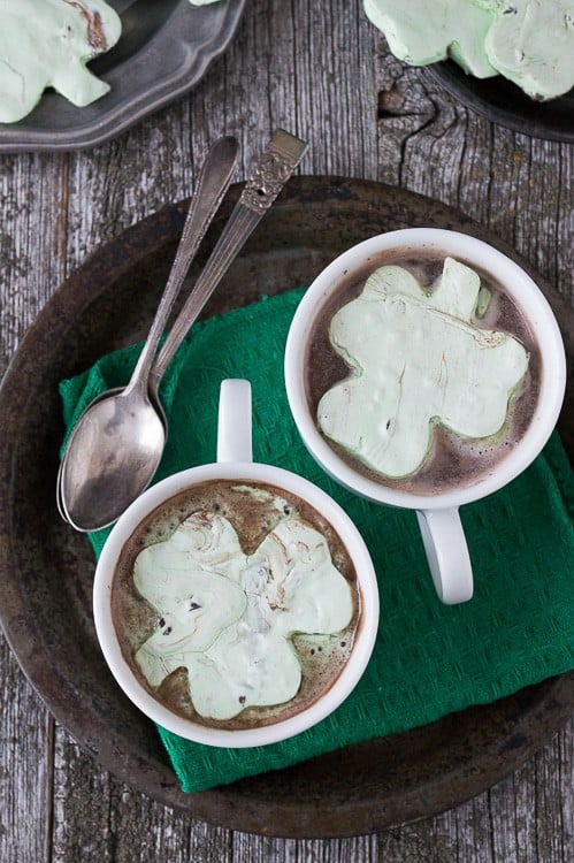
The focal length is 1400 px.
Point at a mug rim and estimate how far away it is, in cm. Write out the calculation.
Pixel: (362, 590)
Opposite edges: (112, 531), (358, 678)
Size in pixels = √((358 - 112)² + (678 - 531)²) = 287 px
Physical size ≈ 9.4 cm
Distance from the camera = focal length × physical size / size in pixels = 1400 × 9.4 / 287 = 45.9 cm
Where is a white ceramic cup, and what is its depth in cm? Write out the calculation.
Pixel: (506, 470)
Opposite edges: (416, 228), (454, 601)
Size in pixels = √((454 - 416)² + (601 - 228)²) = 375 px
Physical size ≈ 12.6 cm
Distance from the camera = focal length × physical size / size in pixels = 1400 × 12.6 / 375 = 47.0 cm
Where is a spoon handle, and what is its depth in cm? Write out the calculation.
Pixel: (235, 237)
Opposite edges: (150, 389), (292, 136)
Size in pixels = √((292 - 150)² + (389 - 136)²) = 290 px
Physical size ≈ 10.6 cm
Distance from the camera = focal length × physical size / size in pixels = 1400 × 10.6 / 290 = 51.2 cm
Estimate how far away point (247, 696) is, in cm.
46.0
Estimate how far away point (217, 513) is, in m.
0.473
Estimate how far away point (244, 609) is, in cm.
45.9
